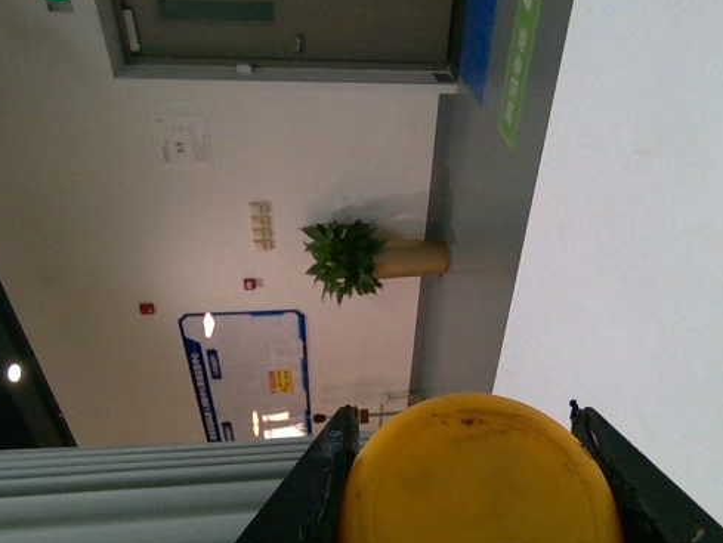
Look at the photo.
**Question:** How far into the scene is the yellow button at x=479, y=518, counting from the camera?
a) 2 inches
b) 1 inch
c) 5 inches
d) 3 inches
**Answer:** d

**Question:** depth from camera for the spot at x=646, y=85
a) 12 inches
b) 8 inches
**Answer:** a

**Question:** Farther one, the spot at x=611, y=62 or the spot at x=278, y=528?
a) the spot at x=611, y=62
b) the spot at x=278, y=528
**Answer:** a

